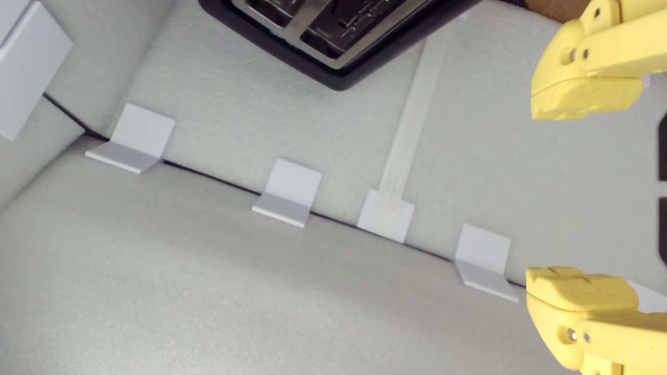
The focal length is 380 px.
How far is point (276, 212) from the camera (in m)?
0.530
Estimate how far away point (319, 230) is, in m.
0.527
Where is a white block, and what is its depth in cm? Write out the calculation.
Position in the image: (283, 203)
Edge pixels: (267, 184), (313, 200)
Apparent span = sqrt((313 - 267)**2 + (200 - 184)**2) = 49 px
Physical span ~ 7.5 cm
Depth = focal length * physical span / apparent span = 380 * 7.5 / 49 = 58.2 cm
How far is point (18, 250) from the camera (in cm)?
38.5
